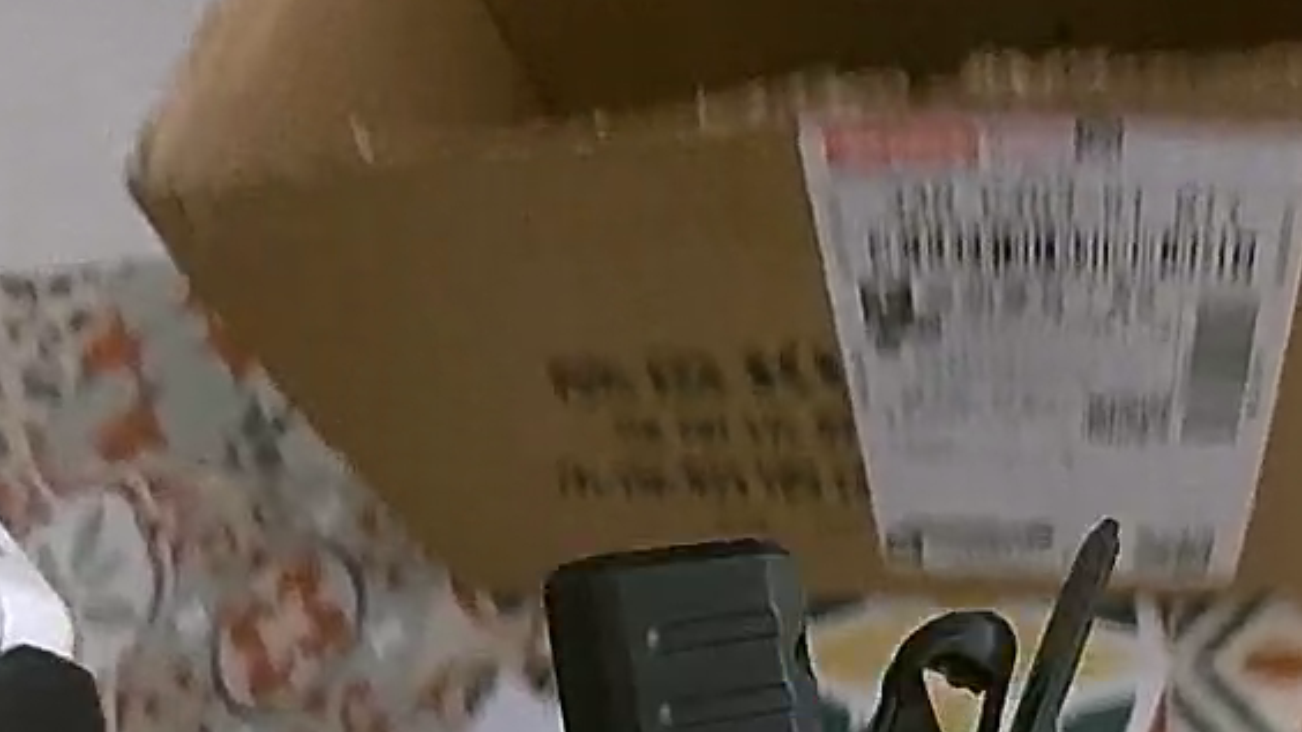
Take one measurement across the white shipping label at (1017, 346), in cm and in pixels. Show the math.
True size ≈ 7.4 cm
Opposite edges: (842, 340), (1282, 357)
Size in pixels = √((1282 − 842)² + (357 − 340)²) = 440 px
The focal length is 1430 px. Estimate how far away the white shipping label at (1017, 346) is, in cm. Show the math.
Distance = focal length × true size ÷ size in pixels = 1430 × 7.4 ÷ 440 = 24.1 cm
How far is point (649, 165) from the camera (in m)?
0.21
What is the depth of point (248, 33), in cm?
27.2
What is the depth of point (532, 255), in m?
0.23
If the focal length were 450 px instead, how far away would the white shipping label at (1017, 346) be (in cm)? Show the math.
Distance = focal length × true size ÷ size in pixels = 450 × 7.4 ÷ 440 = 7.6 cm
